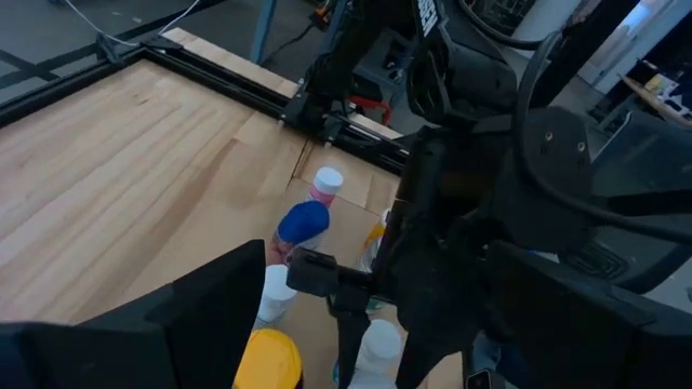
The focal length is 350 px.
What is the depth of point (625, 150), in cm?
95.4
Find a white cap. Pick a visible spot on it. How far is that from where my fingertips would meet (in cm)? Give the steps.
Where the fingertips would meet: at (380, 259), depth ≈ 11.0 cm
White cap: at (328, 182), depth ≈ 47.9 cm
Ahead = object depth − fingertip depth = 47.9 − 11.0 = 36.9 cm
Right of the fingertips ≈ -3.8 cm
Down from the fingertips ≈ -4.1 cm
Distance = √(ahead² + right² + down²) = √(36.9² + (-3.8)² + (-4.1)²) = 37.3 cm
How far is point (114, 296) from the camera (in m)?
0.389
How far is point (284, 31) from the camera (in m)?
3.375
